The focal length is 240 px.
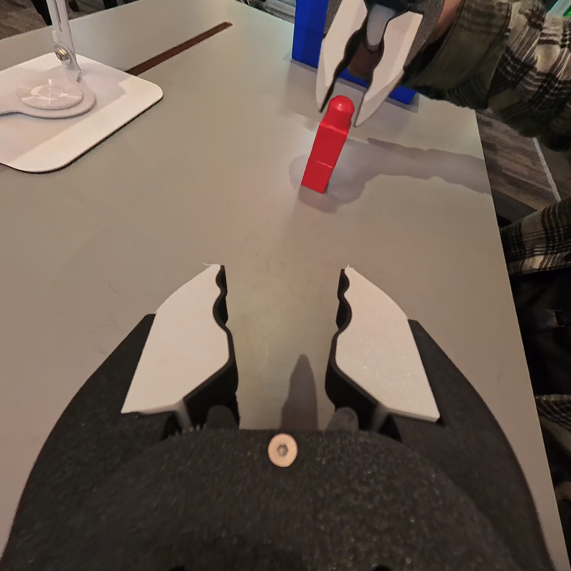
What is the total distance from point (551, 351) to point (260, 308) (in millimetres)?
335

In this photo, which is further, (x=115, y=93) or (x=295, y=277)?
(x=115, y=93)

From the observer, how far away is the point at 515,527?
43mm

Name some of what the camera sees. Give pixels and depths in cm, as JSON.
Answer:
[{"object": "grey table", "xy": [154, 216], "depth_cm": 24.2}, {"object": "white mat", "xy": [110, 113], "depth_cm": 30.0}, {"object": "blue bin", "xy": [309, 34], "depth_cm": 45.8}]

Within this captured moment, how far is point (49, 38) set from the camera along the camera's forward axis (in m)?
0.361

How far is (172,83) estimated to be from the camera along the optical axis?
36.6cm

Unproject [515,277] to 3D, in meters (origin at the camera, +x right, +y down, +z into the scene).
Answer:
(0.362, -0.013, 0.377)

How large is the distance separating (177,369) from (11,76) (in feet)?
1.553

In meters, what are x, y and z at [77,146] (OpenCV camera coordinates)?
(-0.228, -0.153, 0.263)

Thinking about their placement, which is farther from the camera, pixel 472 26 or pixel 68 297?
pixel 472 26

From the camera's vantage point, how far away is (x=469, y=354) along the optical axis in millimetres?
233

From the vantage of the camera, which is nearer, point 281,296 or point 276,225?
point 281,296

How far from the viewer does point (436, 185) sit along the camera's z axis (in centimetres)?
37.0

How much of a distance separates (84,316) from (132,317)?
0.034 m

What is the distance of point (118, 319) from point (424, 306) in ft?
0.933

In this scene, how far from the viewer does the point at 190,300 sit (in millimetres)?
96

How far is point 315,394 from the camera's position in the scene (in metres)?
0.188

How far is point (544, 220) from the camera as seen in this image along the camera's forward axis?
13.94 inches
